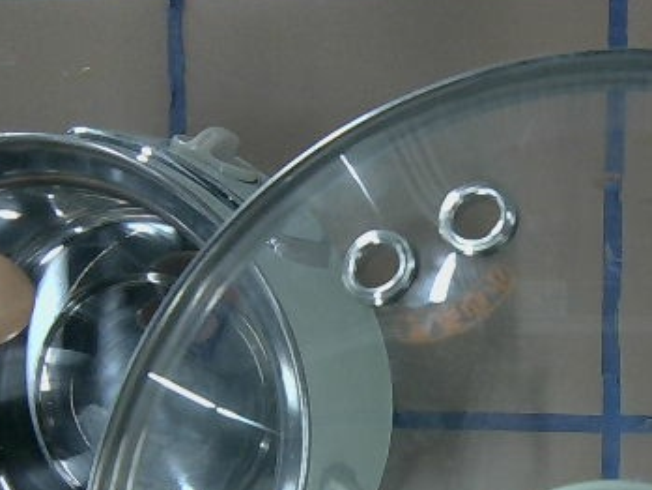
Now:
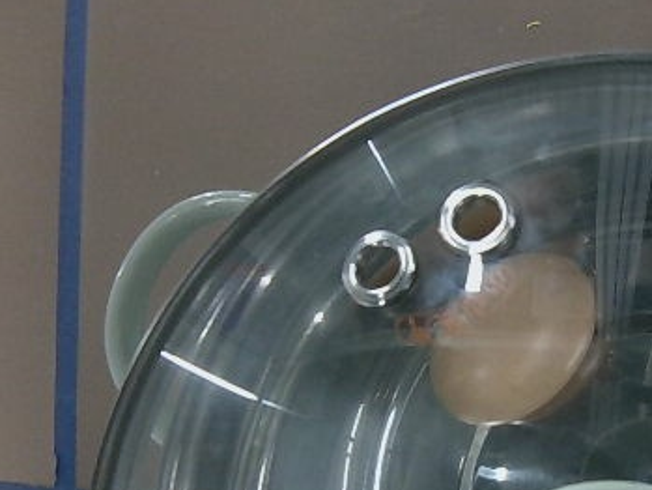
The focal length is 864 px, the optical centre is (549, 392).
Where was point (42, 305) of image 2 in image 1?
out of view
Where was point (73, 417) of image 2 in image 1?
out of view
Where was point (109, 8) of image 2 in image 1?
out of view
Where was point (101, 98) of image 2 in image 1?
out of view
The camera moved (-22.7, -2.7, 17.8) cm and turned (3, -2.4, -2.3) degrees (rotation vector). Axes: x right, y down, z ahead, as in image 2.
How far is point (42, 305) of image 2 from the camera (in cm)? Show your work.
Match in image 1: out of view, so can't triangulate
Depth ≈ 35.8 cm
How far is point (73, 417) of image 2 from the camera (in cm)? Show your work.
Match in image 1: out of view, so can't triangulate
Depth ≈ 35.8 cm
